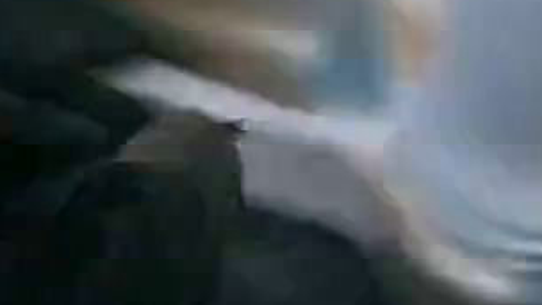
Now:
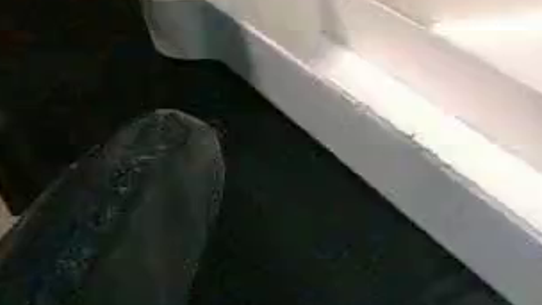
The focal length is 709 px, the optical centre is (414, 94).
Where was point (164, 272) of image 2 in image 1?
on the gripper
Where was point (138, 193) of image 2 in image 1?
on the gripper
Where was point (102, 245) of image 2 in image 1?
on the gripper
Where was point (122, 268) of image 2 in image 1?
on the gripper
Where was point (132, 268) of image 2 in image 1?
on the gripper
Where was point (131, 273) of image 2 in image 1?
on the gripper
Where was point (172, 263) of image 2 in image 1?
on the gripper
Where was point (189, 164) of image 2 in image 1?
on the gripper
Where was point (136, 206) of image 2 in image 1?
on the gripper
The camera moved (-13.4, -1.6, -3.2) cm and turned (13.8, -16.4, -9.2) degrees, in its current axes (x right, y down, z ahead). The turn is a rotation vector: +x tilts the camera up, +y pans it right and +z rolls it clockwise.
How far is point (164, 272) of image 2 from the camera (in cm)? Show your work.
Same point in image 1: it moves with the camera, so can't triangulate
Depth ≈ 7.9 cm
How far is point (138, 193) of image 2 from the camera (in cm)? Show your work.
Same point in image 1: it moves with the camera, so can't triangulate
Depth ≈ 7.6 cm
